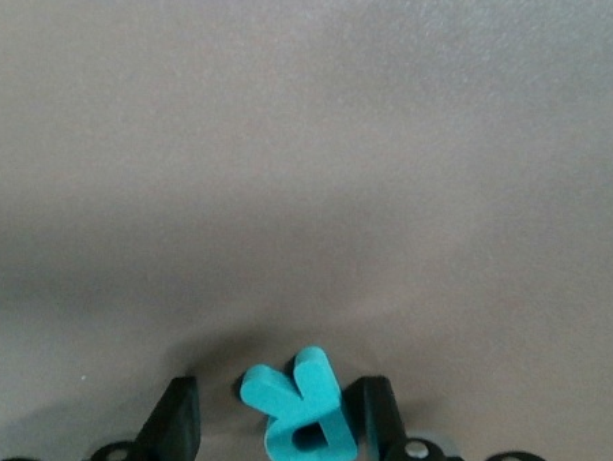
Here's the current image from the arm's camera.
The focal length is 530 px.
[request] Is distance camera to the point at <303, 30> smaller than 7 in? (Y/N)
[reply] Y
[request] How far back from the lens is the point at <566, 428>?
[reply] 6.1 in
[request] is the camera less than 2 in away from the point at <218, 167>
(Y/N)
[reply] N
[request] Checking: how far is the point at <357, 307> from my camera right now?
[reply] 5.9 in
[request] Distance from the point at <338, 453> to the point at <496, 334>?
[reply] 2.2 in
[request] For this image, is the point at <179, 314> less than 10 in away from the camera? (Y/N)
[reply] Y
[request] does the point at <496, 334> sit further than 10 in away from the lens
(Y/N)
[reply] N
